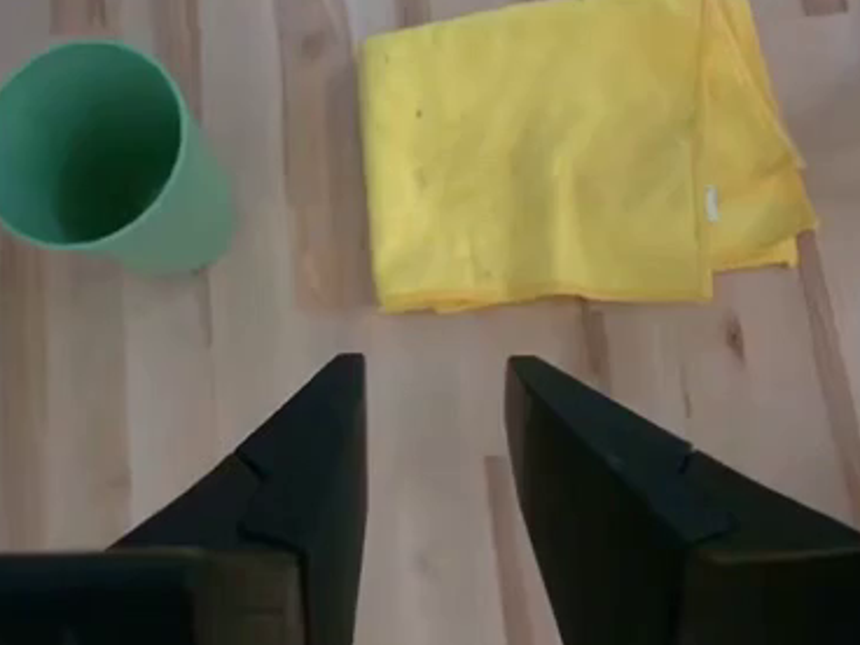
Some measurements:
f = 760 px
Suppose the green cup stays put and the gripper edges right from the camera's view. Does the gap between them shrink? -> No.
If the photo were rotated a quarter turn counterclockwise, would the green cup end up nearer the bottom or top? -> Bottom.
